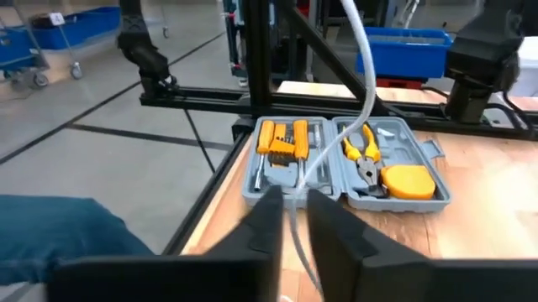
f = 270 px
How far must the fingertips go to be at the grey tool case at 404,151 in m? Leave out the unit. Answer: 0.353
